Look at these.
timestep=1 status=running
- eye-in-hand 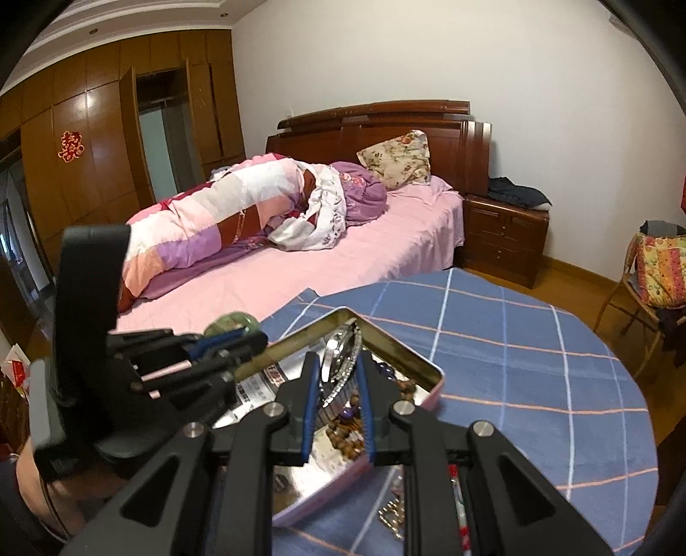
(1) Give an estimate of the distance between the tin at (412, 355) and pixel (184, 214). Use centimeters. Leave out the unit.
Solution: 86.3
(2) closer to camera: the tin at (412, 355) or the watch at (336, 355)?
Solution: watch
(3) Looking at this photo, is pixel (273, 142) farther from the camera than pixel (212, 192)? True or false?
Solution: true
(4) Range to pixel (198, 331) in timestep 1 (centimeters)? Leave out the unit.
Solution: 59.0
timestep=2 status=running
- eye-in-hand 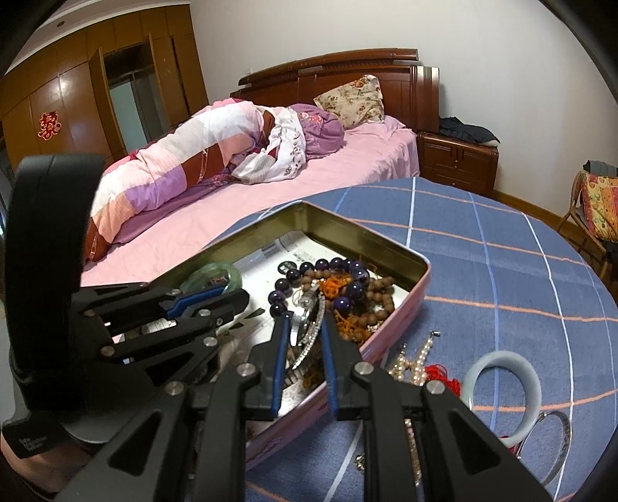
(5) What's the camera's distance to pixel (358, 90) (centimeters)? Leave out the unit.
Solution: 120.9
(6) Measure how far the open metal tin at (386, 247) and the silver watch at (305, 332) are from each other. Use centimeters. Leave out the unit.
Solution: 9.9
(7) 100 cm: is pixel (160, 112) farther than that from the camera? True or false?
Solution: true
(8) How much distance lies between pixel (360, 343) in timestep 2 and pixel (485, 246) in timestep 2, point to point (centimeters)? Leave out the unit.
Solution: 18.9
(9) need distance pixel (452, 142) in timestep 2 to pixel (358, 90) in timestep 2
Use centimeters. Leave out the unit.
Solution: 68.8
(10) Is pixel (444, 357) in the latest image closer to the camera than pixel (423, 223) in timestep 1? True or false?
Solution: true
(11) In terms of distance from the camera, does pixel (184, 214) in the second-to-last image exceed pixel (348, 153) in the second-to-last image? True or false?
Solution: false
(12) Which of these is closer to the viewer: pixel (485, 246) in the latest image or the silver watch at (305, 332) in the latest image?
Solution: silver watch at (305, 332) in the latest image
